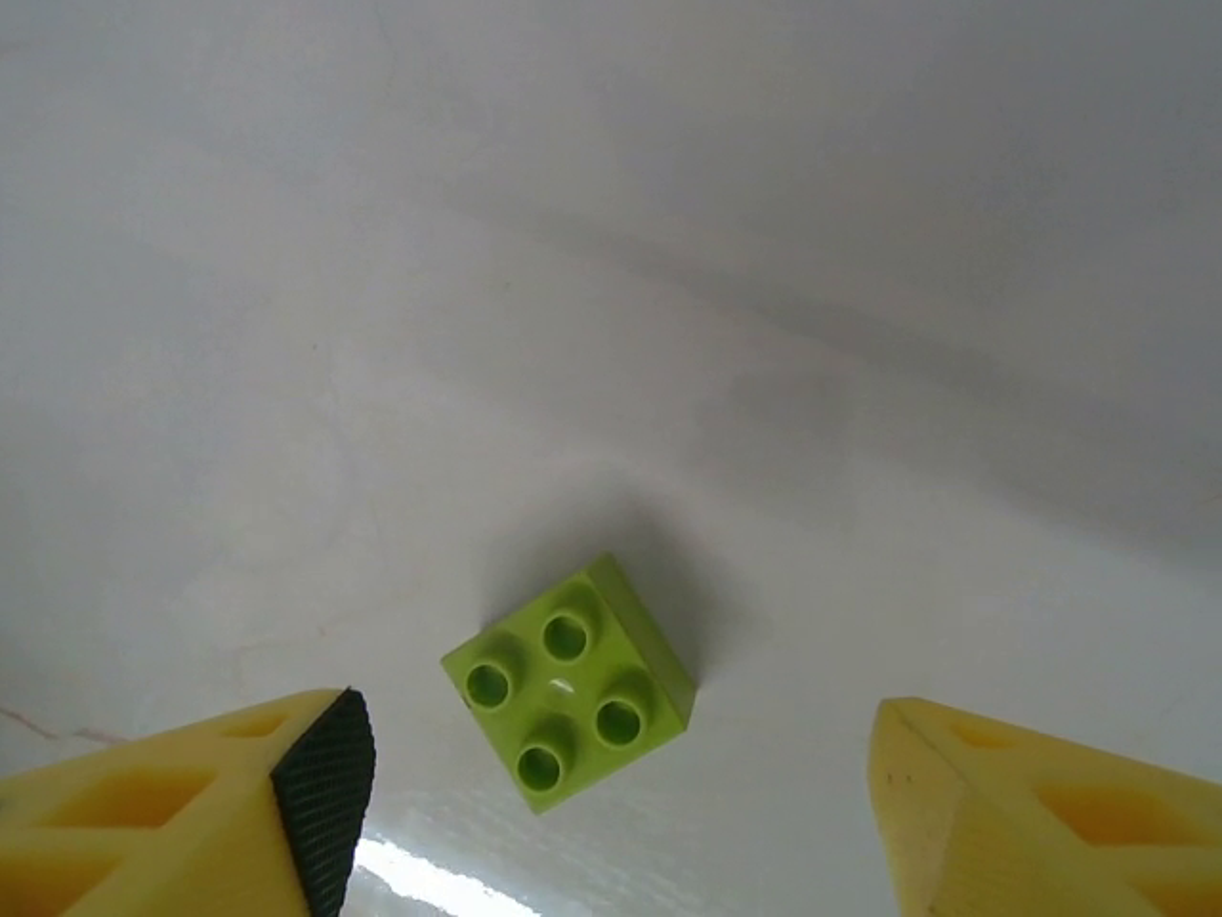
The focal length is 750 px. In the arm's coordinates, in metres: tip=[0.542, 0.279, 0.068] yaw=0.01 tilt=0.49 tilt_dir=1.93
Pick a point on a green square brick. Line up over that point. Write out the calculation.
Green square brick: pixel (575, 686)
Going straight down, the gripper lands at: (650, 660)
Error right in the image: about -0.013 m
Error up in the image: about -0.005 m
Image right, in the arm's axes = (cos(yaw), sin(yaw)) = (cos(0.01), sin(0.01)) = (1.000, 0.010)
Image up, in the arm's axes = (-sin(yaw), cos(yaw)) = (-0.010, 1.000)
Move = error right * image right + error up * image up = -0.013 * (1.000, 0.010) + (-0.005) * (-0.010, 1.000) = (-0.013, -0.005) m
Target = tip + move = (0.542, 0.279) + (-0.013, -0.005) = (0.529, 0.274) m
Length of the move = sqrt((-0.013)^2 + (-0.005)^2) = 0.014 m
Lined up already (within 0.02 m)? 0.014 < 0.02, so yes
